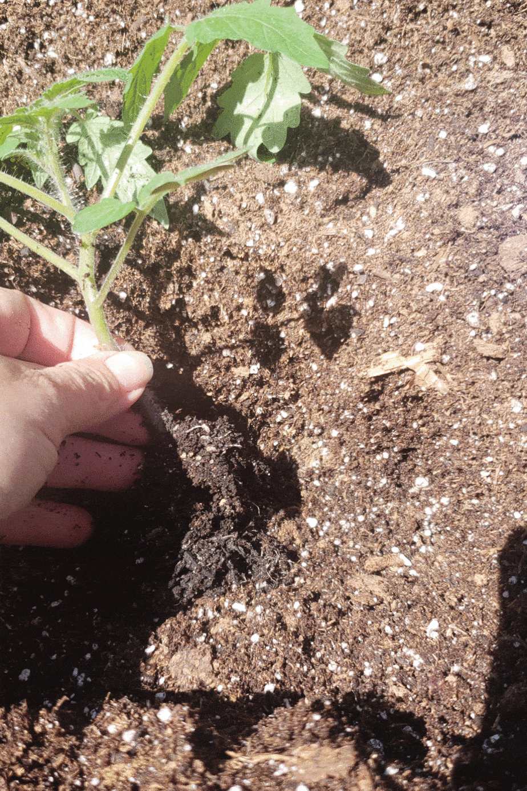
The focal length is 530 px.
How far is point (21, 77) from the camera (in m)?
0.28
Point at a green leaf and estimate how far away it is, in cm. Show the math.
Pixel: (106, 155)
Edges: (78, 122), (166, 226)
Size in pixels = √((166 - 78)² + (226 - 122)²) = 136 px
Real size ≈ 6.6 cm
Depth = focal length · real size / size in pixels = 530 · 6.6 / 136 = 25.7 cm
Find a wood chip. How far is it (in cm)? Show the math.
Pixel: (414, 366)
Edges: (377, 362), (446, 382)
Size in pixels = √((446 - 377)² + (382 - 362)²) = 72 px
Real size ≈ 3.9 cm
Depth = focal length · real size / size in pixels = 530 · 3.9 / 72 = 28.7 cm
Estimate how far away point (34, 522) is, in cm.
29.8
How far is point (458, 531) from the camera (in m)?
0.29
